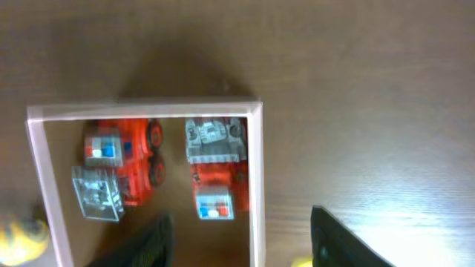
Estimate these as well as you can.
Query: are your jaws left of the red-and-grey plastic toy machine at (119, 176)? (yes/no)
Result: no
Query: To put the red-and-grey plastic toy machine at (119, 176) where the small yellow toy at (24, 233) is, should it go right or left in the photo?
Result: left
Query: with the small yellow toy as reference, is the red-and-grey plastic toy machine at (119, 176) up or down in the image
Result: up
